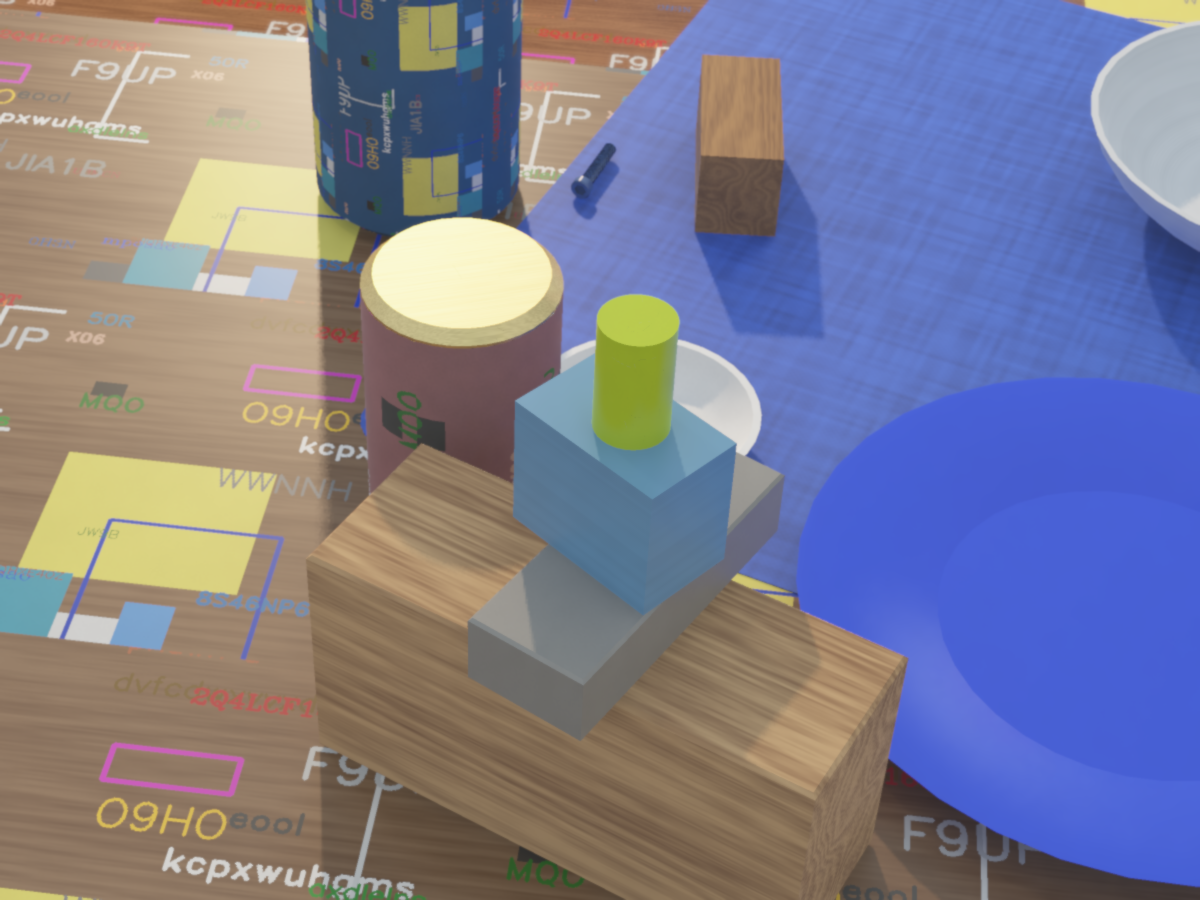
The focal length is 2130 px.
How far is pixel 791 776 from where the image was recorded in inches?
23.04

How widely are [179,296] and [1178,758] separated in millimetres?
431

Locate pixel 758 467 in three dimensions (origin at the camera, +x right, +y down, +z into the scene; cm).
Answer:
(4.8, 0.5, 64.0)

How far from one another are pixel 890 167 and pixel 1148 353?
0.156 metres

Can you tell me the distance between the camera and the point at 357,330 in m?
0.858

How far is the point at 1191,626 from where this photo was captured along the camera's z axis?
2.458 feet

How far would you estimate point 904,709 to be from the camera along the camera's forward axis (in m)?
0.704

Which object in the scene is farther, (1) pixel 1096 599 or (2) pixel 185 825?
(1) pixel 1096 599

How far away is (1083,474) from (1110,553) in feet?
0.130

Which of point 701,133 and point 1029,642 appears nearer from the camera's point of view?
point 1029,642

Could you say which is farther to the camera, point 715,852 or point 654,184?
point 654,184

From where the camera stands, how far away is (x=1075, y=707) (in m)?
0.719

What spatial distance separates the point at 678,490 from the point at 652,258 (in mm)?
343

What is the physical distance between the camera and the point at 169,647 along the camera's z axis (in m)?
0.729

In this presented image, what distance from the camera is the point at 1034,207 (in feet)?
3.082

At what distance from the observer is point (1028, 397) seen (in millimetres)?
820

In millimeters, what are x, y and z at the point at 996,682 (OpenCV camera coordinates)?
(135, 79, 726)
